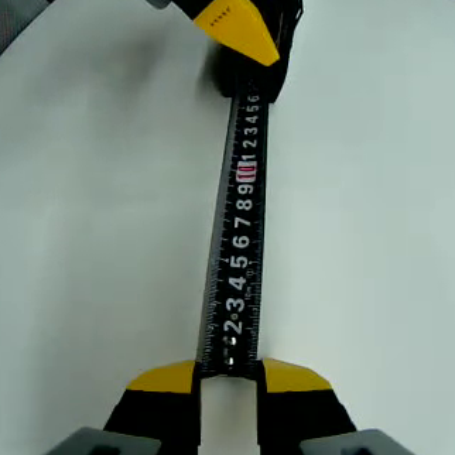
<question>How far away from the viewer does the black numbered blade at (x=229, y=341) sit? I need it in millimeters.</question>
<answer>about 113 mm</answer>
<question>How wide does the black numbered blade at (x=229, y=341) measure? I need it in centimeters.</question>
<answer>about 2.2 cm</answer>
